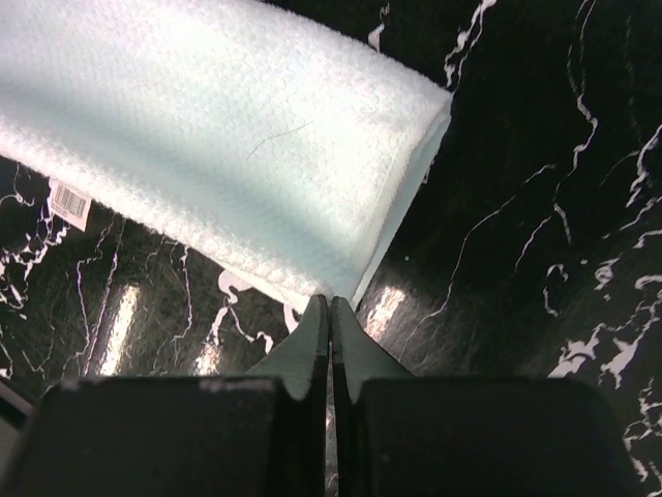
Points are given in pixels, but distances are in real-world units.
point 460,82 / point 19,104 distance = 20 cm.
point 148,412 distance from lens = 3 cm.
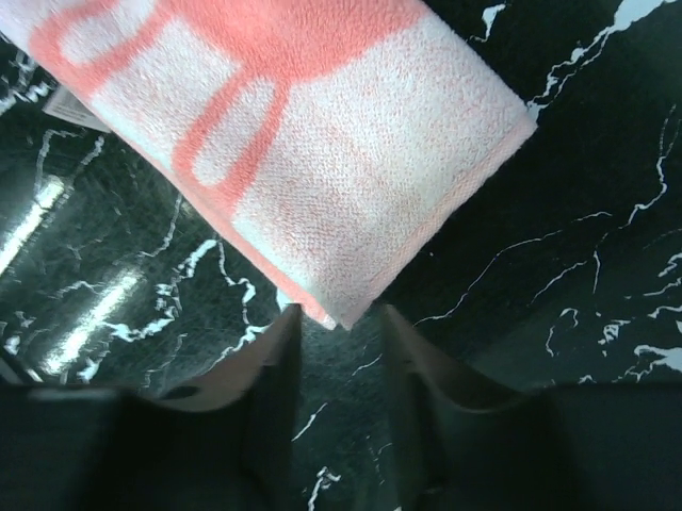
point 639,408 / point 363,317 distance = 17 cm.
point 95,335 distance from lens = 24 cm.
